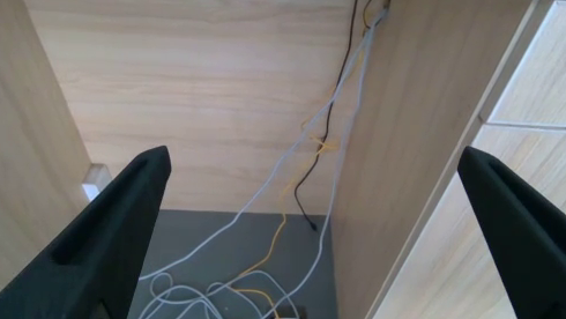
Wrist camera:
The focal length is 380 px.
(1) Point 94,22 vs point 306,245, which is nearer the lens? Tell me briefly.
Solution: Point 94,22 is nearer the lens.
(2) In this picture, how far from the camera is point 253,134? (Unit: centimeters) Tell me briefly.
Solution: I'd estimate 107.7 cm.
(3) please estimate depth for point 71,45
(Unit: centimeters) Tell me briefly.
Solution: 91.7 cm.
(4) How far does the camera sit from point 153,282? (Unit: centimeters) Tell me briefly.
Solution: It's about 113.5 cm away.
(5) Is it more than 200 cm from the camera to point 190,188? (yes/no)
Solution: no
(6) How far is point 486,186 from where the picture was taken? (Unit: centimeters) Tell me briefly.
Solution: 12.5 cm, roughly.
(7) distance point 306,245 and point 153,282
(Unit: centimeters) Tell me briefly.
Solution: The distance is about 46.7 cm.
